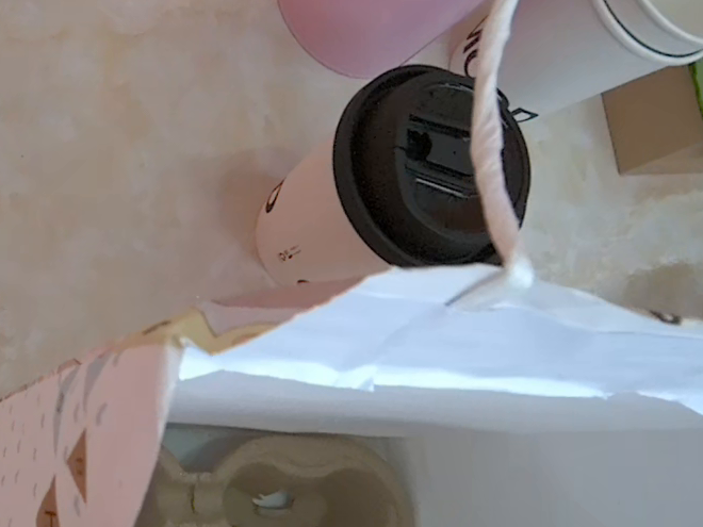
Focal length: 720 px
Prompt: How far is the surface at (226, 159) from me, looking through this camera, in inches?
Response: 16.5

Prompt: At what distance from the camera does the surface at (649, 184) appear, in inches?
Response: 23.2

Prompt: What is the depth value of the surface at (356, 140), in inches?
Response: 12.8

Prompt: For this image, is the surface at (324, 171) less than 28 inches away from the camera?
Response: Yes

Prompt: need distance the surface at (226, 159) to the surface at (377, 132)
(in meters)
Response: 0.126

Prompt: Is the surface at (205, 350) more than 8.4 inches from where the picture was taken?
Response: No

